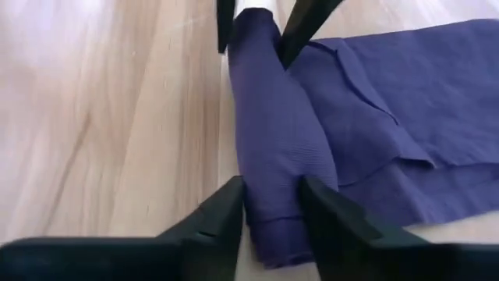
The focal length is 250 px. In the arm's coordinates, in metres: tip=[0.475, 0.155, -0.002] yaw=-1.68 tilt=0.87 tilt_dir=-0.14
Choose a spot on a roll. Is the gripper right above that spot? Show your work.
Roll: pixel (272, 133)
Spot straight below the gripper: (274, 184)
Error right in the image ≈ -0.002 m
Error up in the image ≈ 0.018 m
Image right, in the arm's axes = (cos(yaw), sin(yaw)) = (cos(-1.68), sin(-1.68)) = (-0.109, -0.994)
Image up, in the arm's axes = (-sin(yaw), cos(yaw)) = (0.994, -0.109)
Move = error right · image right + error up · image up = -0.002 · (-0.109, -0.994) + 0.018 · (0.994, -0.109) = (0.018, 0.000) m
Goal = tip + move = (0.475, 0.155) + (0.018, 0.000) = (0.493, 0.155) m
Distance to move = √(0.018² + 0.000²) = 0.018 m
Lined up (within 0.02 m)? 0.018 < 0.02, so yes
